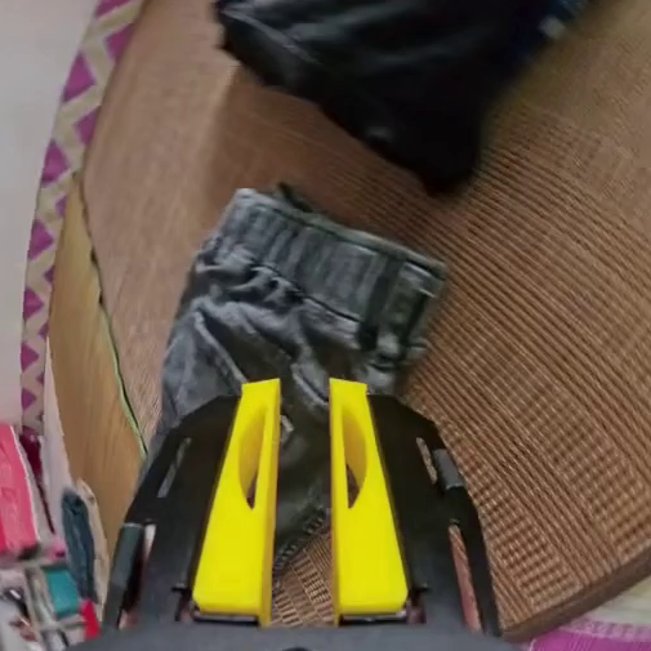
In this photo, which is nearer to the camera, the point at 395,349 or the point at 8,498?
the point at 395,349

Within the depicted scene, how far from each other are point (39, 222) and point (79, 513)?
4.842 ft

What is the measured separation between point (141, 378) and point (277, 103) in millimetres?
521

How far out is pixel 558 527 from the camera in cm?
18.2

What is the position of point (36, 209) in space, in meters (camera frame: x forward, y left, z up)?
(1.489, 1.438, 0.653)

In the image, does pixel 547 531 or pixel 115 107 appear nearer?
pixel 547 531

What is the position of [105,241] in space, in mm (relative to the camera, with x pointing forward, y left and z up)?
(934, 621, 259)

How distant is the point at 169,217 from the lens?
596mm

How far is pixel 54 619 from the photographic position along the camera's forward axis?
1661 mm

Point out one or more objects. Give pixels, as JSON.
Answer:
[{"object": "black garment", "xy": [418, 1]}]

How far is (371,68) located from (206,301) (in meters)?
0.26

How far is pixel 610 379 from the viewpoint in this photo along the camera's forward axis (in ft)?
0.59

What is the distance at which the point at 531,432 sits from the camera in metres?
0.21

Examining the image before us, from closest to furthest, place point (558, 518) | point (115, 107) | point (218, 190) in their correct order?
point (558, 518) < point (218, 190) < point (115, 107)

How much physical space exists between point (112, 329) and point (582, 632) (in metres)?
0.97

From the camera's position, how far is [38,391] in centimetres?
212.5

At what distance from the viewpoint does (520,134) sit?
22.6cm

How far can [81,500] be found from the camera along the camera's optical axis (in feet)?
3.05
